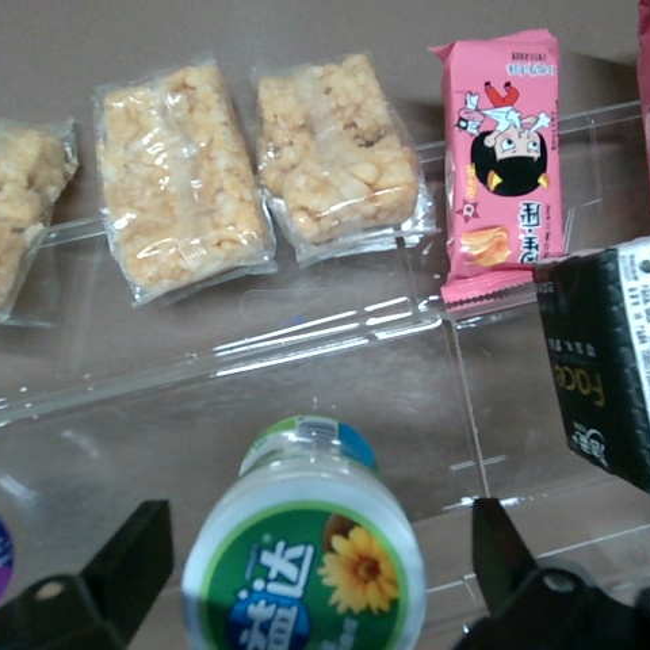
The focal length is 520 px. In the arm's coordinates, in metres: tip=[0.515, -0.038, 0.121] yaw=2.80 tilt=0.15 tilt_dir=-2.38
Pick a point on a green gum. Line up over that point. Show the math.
Green gum: pixel (306, 555)
Going straight down, the gripper lands at: (326, 505)
Offset right in the picture ~ -0.004 m
Offset up in the picture ~ 0.003 m
Picture right, in the arm's axes = (cos(yaw), sin(yaw)) = (cos(2.80), sin(2.80)) = (-0.942, 0.335)
Picture up, in the arm's axes = (-sin(yaw), cos(yaw)) = (-0.335, -0.942)
Move = offset right * picture right + offset up * picture up = -0.004 * (-0.942, 0.335) + 0.003 * (-0.335, -0.942) = (0.003, -0.004) m
New position = tip + move = (0.515, -0.038) + (0.003, -0.004) = (0.518, -0.042) m
Length of the move = sqrt(0.003**2 + (-0.004)**2) = 0.005 m
Lined up already (within 0.02 m)? 0.005 < 0.02, so yes
